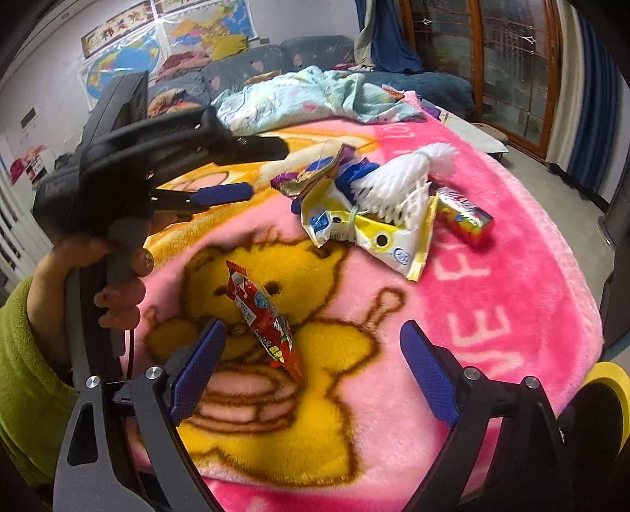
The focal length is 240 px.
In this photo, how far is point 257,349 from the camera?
6.07 inches

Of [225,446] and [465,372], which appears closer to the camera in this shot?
[465,372]

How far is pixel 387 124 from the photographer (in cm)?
39.0

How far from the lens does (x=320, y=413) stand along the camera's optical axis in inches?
4.69

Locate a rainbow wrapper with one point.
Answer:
(465, 217)

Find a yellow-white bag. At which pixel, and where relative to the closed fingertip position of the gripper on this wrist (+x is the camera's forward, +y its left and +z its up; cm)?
(378, 236), offset (4.4, -4.7, 5.3)

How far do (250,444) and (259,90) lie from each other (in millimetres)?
688

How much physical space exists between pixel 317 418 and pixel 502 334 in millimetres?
135

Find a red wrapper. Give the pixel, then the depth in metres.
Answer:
(260, 315), 0.151 metres

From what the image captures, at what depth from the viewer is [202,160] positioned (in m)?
0.121

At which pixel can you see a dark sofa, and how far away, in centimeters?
(244,67), 180.9 centimeters

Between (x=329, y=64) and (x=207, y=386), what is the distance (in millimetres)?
3014

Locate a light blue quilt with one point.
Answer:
(315, 95)

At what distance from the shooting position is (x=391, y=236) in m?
0.169

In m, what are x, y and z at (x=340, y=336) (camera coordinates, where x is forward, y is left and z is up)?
(0.151, -0.018, -0.051)

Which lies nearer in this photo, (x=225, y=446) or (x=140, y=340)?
(x=225, y=446)

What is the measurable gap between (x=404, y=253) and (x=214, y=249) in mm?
178

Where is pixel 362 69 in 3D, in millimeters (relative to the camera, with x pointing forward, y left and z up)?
(1763, -469, 1811)

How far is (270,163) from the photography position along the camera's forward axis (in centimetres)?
30.9

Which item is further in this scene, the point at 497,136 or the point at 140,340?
the point at 497,136

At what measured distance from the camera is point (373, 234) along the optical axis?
0.578ft

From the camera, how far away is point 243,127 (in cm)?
44.9
